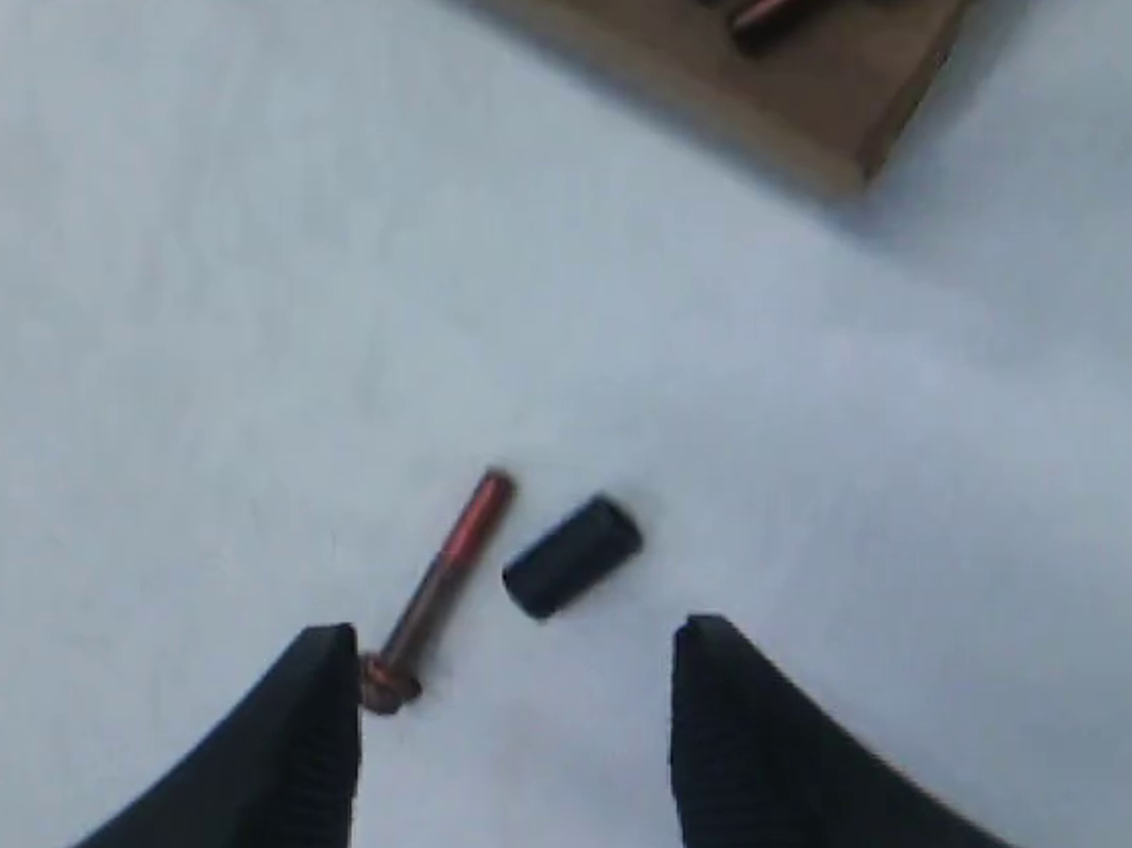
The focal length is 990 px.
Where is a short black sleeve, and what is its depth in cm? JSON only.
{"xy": [572, 556], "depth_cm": 25.3}
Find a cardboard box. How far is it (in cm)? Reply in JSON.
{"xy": [801, 92], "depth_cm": 23.8}
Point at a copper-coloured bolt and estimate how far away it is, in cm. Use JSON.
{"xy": [439, 586], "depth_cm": 26.9}
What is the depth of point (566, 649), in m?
0.274
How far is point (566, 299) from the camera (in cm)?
25.9
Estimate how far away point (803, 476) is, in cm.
25.3
